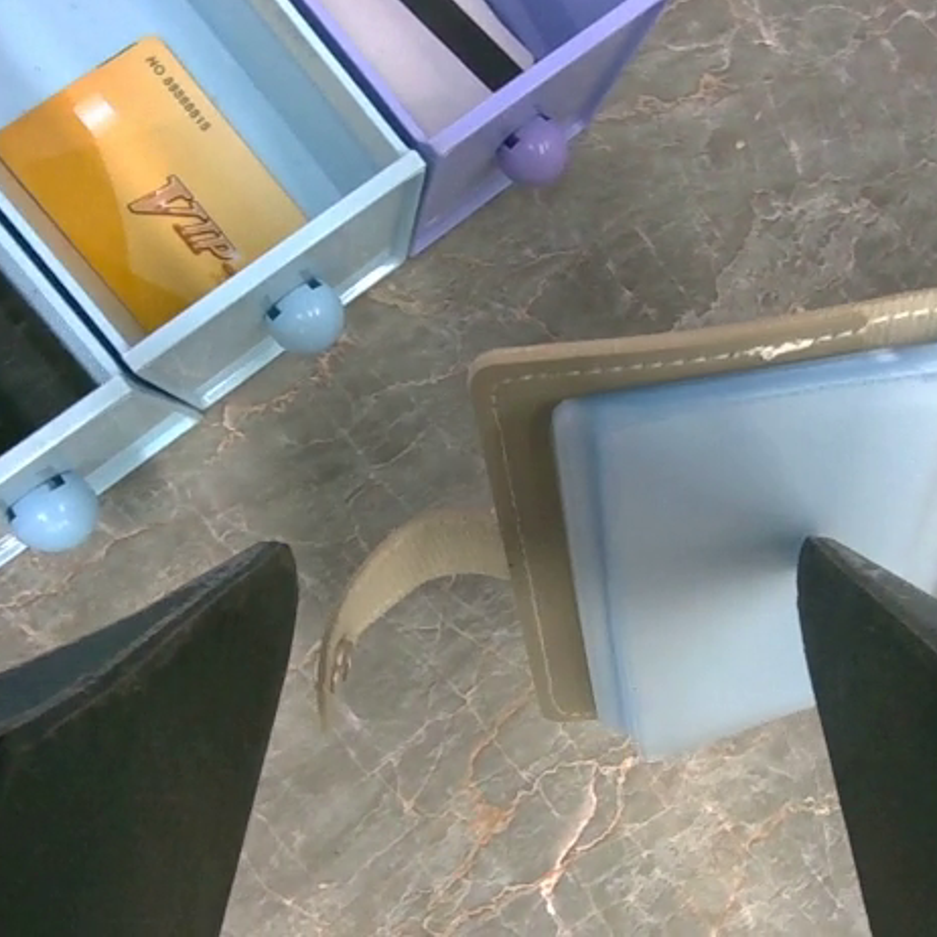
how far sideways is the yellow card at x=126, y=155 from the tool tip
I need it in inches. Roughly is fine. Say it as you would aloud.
Left five inches.
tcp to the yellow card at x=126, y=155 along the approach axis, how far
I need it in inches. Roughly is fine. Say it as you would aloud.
Five inches.
